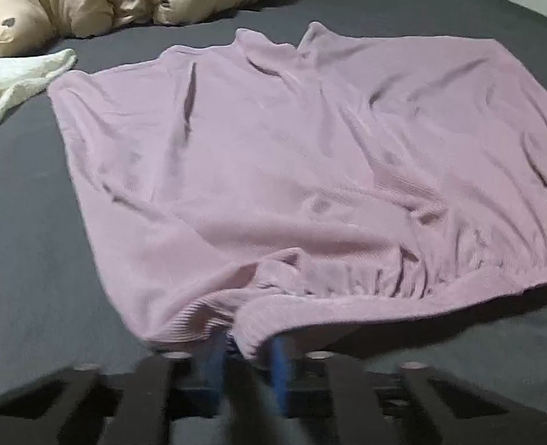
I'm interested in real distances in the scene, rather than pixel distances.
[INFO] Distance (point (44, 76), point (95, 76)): 90mm
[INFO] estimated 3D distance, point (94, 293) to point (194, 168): 115mm
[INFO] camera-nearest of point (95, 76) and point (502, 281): point (502, 281)
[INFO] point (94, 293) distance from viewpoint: 200mm
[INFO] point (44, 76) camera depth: 466mm
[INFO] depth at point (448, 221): 220mm
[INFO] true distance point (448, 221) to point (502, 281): 50mm
